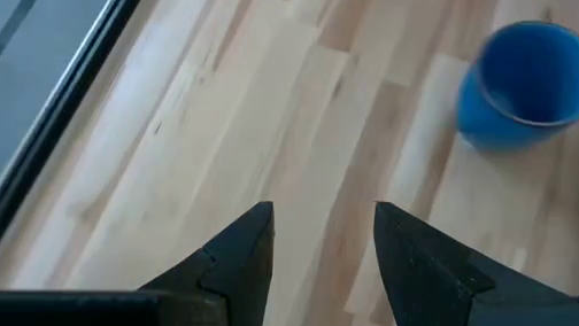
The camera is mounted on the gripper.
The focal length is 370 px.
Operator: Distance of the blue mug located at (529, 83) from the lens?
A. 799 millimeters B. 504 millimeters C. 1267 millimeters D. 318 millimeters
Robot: D. 318 millimeters
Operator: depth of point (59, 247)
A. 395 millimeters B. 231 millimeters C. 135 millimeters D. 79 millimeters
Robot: A. 395 millimeters
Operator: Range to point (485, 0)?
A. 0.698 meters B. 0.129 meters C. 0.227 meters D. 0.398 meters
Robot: D. 0.398 meters
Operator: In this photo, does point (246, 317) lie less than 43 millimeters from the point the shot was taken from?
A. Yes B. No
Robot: B. No
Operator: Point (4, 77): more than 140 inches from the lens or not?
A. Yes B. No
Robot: B. No
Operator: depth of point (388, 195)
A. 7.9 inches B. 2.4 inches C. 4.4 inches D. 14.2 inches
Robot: D. 14.2 inches
